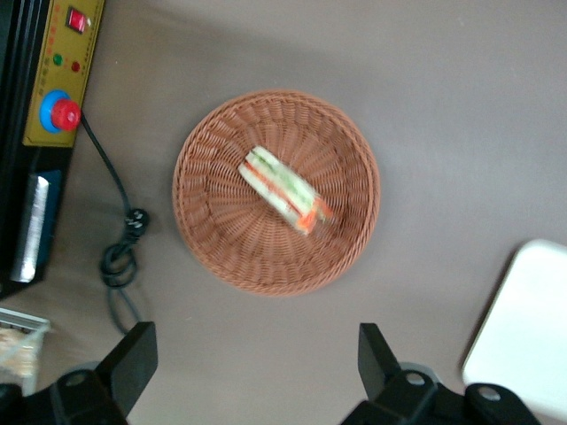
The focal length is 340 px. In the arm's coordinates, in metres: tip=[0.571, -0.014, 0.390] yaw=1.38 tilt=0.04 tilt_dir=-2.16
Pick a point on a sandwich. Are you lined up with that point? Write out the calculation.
Sandwich: pixel (282, 189)
Spot straight below the gripper: (286, 213)
Offset right in the image ~ -0.001 m
Offset up in the image ~ 0.045 m
Image right, in the arm's axes = (cos(yaw), sin(yaw)) = (cos(1.38), sin(1.38)) = (0.190, 0.982)
Image up, in the arm's axes = (-sin(yaw), cos(yaw)) = (-0.982, 0.190)
Move = offset right * image right + offset up * image up = -0.001 * (0.190, 0.982) + 0.045 * (-0.982, 0.190) = (-0.044, 0.008) m
Goal = tip + move = (0.571, -0.014) + (-0.044, 0.008) = (0.527, -0.006) m
Length of the move = sqrt((-0.044)**2 + 0.008**2) = 0.045 m
Lined up (within 0.02 m)? 0.045 >= 0.02, so no
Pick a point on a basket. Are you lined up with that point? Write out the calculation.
Basket: pixel (213, 230)
Spot straight below the gripper: (286, 213)
Offset right in the image ~ -0.114 m
Offset up in the image ~ -0.023 m
Image right, in the arm's axes = (cos(yaw), sin(yaw)) = (cos(1.38), sin(1.38)) = (0.190, 0.982)
Image up, in the arm's axes = (-sin(yaw), cos(yaw)) = (-0.982, 0.190)
Move = offset right * image right + offset up * image up = -0.114 * (0.190, 0.982) + (-0.023) * (-0.982, 0.190) = (0.001, -0.116) m
Goal = tip + move = (0.571, -0.014) + (0.001, -0.116) = (0.572, -0.130) m
Length of the move = sqrt(0.001**2 + (-0.116)**2) = 0.116 m
Lined up (within 0.02 m)? 0.116 >= 0.02, so no
